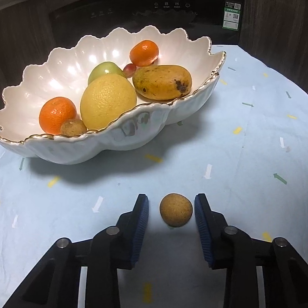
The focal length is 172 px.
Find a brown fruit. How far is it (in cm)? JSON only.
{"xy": [175, 210], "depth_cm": 10.6}
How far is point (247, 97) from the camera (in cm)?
21.2
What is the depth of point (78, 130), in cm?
13.5
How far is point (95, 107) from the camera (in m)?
0.12
